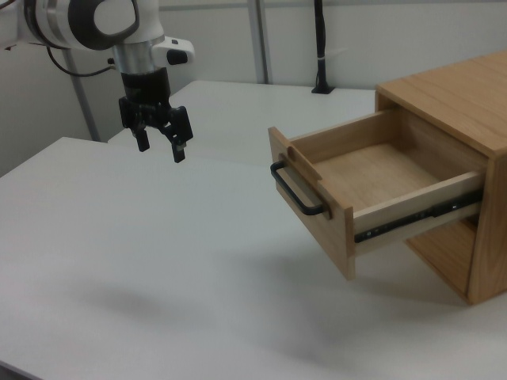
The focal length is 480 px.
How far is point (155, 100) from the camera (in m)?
0.798
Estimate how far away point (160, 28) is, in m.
0.762
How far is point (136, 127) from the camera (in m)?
0.864
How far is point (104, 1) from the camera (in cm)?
64.5
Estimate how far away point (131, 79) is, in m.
0.777
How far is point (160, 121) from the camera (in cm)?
82.6
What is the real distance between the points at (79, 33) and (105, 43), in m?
0.039
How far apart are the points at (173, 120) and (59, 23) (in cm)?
22.8
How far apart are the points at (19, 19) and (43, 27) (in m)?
0.043
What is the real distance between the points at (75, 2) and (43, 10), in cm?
5.9
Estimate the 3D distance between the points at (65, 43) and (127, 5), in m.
0.101
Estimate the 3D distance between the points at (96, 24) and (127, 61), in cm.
10.9
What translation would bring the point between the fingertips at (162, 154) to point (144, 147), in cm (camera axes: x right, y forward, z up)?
-3.7, 1.9, 1.5
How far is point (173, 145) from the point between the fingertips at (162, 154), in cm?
6.1
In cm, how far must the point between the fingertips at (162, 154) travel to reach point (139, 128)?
6.3
